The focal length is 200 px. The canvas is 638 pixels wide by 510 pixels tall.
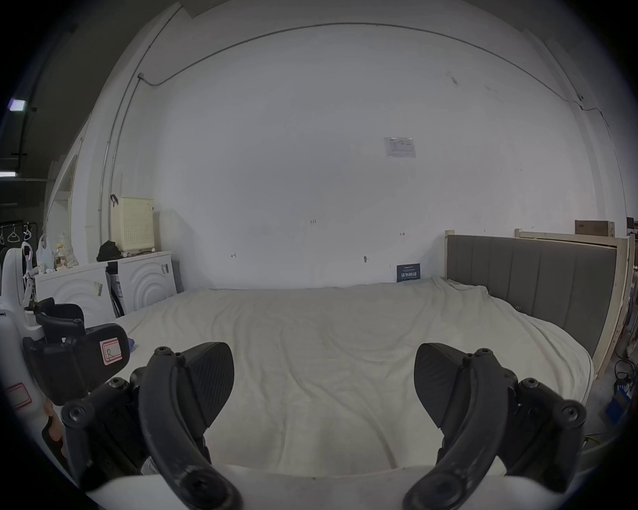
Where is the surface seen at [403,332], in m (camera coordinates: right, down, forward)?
(0.290, 0.270, 0.604)

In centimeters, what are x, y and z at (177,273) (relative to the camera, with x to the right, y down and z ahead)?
(-133.5, 17.8, 153.1)

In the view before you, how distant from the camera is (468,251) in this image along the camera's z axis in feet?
2.866

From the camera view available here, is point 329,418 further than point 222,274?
No

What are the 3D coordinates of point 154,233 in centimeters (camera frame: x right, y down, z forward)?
(-168.5, -21.8, 153.2)

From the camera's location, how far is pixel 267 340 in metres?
0.641

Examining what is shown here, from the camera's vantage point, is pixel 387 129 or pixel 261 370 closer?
pixel 261 370

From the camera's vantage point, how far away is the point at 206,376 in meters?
0.067

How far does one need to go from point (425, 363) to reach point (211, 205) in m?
1.690

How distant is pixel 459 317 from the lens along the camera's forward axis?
597 mm

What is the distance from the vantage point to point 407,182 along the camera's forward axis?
1230mm

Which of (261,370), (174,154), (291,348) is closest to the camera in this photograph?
(261,370)

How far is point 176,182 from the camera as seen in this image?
143.5cm

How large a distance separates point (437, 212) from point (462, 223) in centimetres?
23.5

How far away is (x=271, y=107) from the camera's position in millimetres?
1270

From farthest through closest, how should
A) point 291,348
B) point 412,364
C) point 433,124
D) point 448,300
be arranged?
point 433,124
point 448,300
point 291,348
point 412,364

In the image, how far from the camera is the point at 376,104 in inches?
46.42

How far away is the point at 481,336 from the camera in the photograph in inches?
17.78

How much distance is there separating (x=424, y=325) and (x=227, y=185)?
1.570 meters

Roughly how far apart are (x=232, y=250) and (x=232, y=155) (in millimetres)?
770

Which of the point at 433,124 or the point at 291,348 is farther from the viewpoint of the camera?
the point at 433,124

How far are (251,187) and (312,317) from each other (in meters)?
1.057

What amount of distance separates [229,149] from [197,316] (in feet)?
4.198
